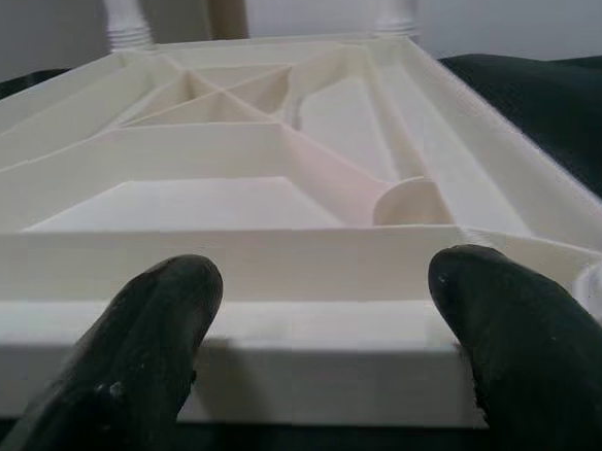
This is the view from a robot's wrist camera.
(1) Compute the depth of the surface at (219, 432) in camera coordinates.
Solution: Somewhere near 11.1cm.
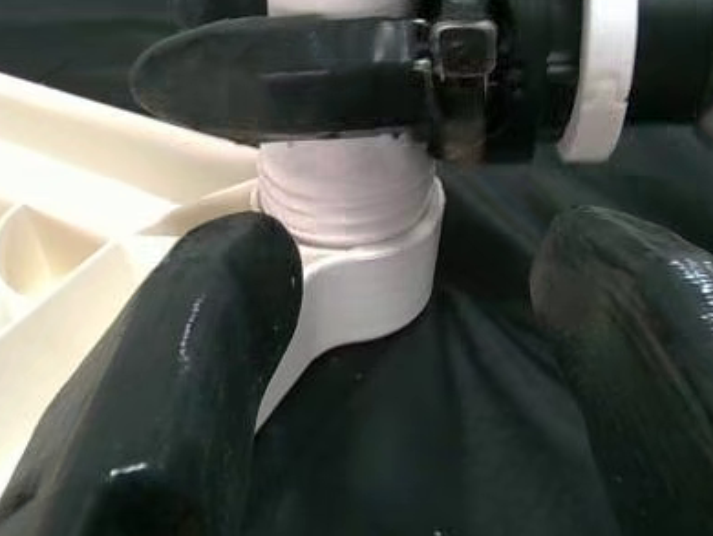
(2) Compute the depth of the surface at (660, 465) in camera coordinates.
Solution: Somewhere near 6.9cm.
